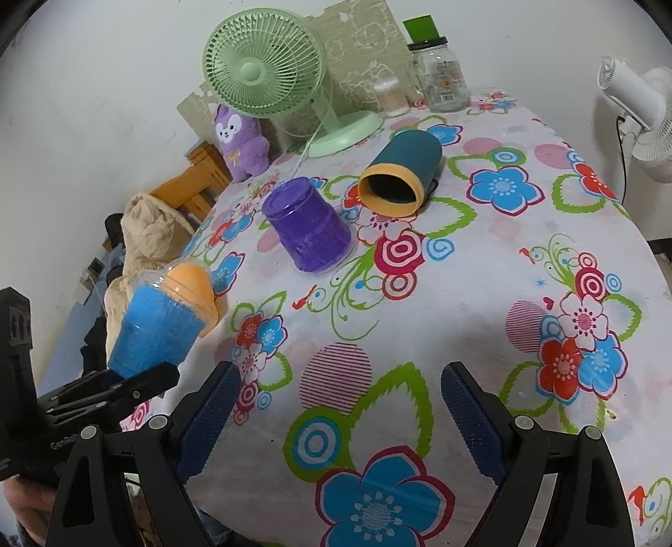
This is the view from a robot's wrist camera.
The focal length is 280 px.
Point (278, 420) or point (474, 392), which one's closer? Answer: Point (474, 392)
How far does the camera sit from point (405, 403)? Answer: 0.155 meters
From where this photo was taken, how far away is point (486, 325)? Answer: 0.161 meters
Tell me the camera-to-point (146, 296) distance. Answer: 0.165 meters
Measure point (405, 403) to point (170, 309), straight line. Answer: 0.172 meters
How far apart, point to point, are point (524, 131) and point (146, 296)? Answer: 0.465 meters
